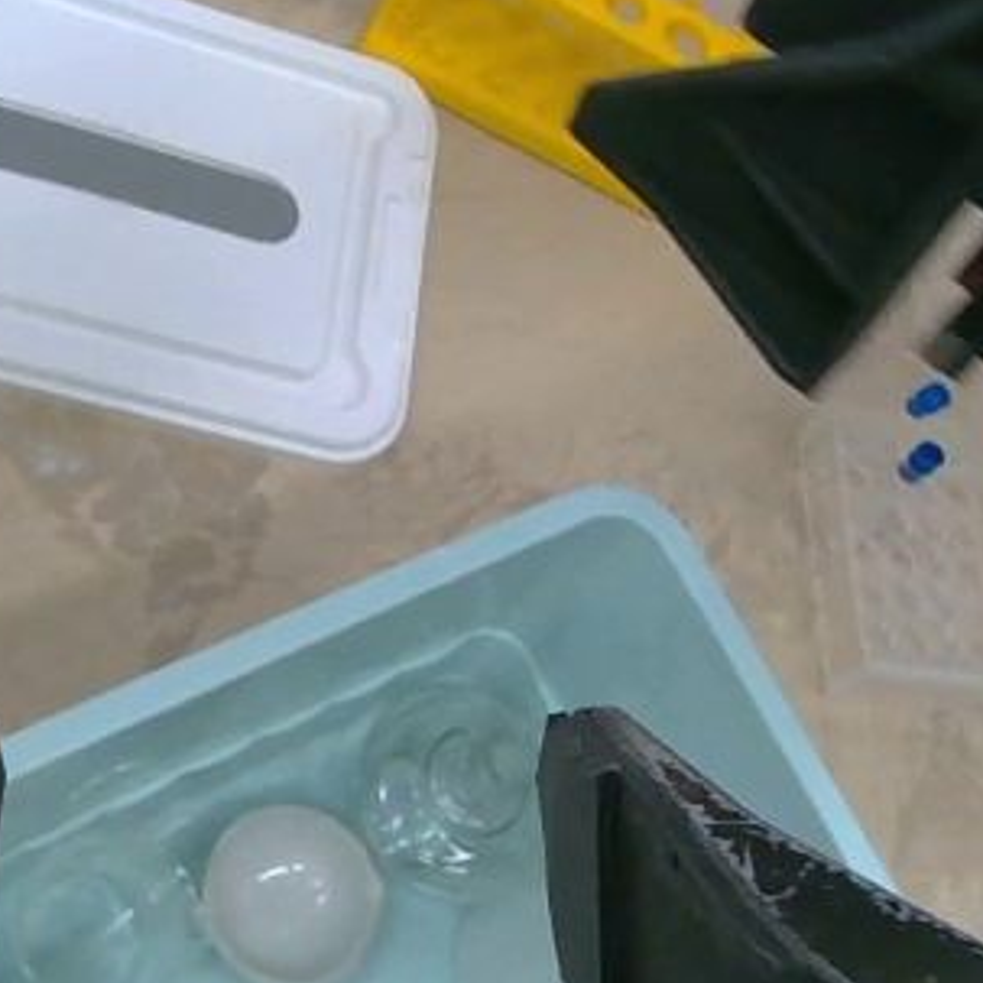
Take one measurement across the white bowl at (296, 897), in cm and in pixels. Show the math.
Actual size ≈ 6.6 cm
Edges: (205, 870), (377, 927)
Apparent size = √((377 - 205)² + (927 - 870)²) = 181 px
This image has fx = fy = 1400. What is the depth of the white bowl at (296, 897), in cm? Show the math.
Distance from the camera = focal length · actual size / apparent size = 1400 · 6.6 / 181 = 51.0 cm
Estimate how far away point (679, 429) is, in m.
0.660
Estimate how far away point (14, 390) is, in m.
0.562
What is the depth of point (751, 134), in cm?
26.2
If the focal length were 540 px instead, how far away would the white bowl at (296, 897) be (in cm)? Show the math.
Distance from the camera = focal length · actual size / apparent size = 540 · 6.6 / 181 = 19.7 cm
